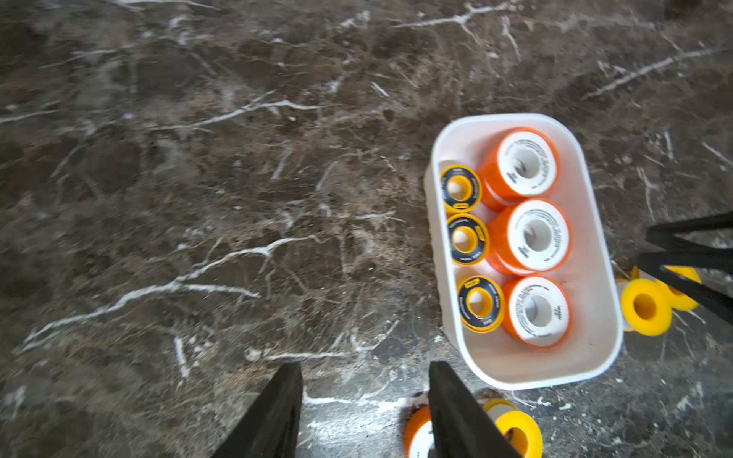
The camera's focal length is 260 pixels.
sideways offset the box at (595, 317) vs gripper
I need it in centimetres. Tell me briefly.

It's 23.3 centimeters right.

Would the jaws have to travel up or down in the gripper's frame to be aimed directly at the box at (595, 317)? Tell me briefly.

Shift down.

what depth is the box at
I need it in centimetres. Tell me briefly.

Around 25.7 centimeters.

